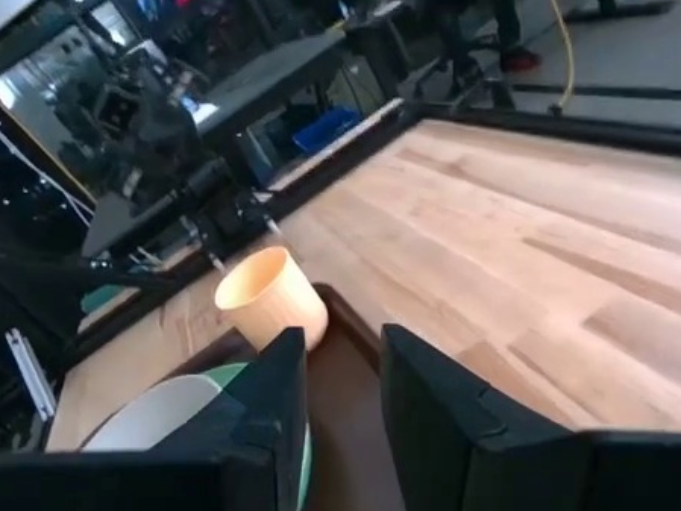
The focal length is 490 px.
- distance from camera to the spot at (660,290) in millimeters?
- approx. 356 mm
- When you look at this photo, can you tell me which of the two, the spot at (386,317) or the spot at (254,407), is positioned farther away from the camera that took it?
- the spot at (386,317)
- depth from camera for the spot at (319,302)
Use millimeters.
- approx. 488 mm
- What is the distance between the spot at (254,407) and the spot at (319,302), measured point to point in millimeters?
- approx. 424 mm
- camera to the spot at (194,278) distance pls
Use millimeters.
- approx. 784 mm
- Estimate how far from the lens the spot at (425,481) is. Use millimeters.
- approx. 76 mm
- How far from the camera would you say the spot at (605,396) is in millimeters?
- approx. 313 mm
